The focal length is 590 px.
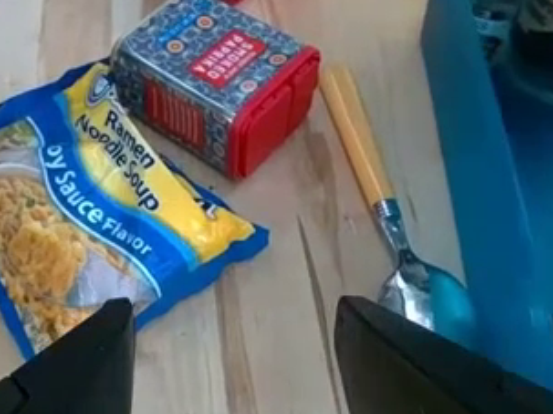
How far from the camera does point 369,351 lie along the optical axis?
9.3 cm

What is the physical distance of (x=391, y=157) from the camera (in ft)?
1.041

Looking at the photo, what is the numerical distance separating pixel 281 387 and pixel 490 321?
3.47 inches

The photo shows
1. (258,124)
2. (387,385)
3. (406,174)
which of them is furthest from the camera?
(406,174)

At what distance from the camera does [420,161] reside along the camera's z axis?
0.318 m

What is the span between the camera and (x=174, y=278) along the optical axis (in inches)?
9.52

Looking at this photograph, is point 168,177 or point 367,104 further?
point 367,104

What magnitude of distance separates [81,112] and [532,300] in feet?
0.663

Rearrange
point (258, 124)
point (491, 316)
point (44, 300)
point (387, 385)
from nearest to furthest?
point (387, 385) < point (44, 300) < point (491, 316) < point (258, 124)

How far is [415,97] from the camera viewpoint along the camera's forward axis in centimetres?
34.3

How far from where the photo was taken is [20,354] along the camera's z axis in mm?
240

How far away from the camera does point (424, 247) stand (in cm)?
29.0

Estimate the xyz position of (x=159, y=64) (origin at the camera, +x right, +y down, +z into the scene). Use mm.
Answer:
(-56, -67, 279)

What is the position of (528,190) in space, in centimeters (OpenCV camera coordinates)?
(12.2, -0.8, 31.3)

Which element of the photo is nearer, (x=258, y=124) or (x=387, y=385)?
(x=387, y=385)

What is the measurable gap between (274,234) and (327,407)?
8.3cm

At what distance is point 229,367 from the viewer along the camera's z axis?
0.248 meters

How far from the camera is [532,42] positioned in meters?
0.299

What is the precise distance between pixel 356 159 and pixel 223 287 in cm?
9.5

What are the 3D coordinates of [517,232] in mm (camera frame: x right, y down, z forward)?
(85, 9, 226)

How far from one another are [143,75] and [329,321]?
14.3cm

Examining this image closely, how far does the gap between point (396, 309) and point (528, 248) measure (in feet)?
0.219

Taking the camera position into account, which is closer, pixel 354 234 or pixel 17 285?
pixel 17 285
